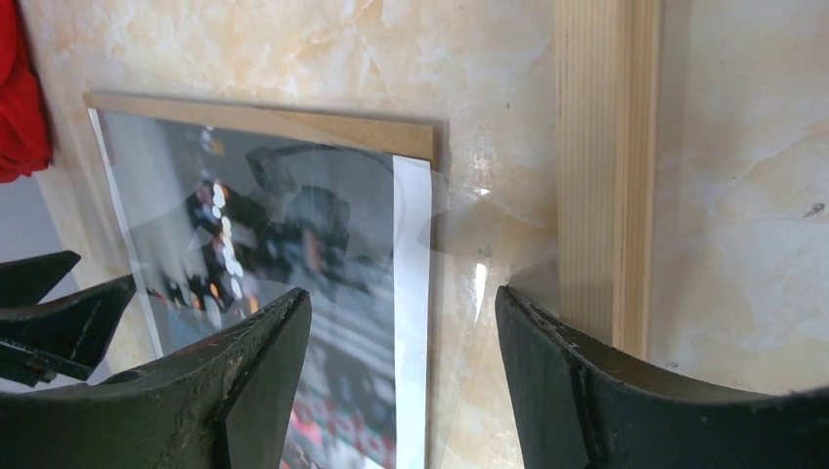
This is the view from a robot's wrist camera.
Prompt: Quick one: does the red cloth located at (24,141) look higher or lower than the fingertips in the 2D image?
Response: higher

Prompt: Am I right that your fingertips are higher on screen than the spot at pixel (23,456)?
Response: yes

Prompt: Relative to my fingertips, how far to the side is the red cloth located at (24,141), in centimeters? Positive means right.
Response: -33.7

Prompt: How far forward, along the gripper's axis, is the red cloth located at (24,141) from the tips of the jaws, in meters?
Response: 0.221

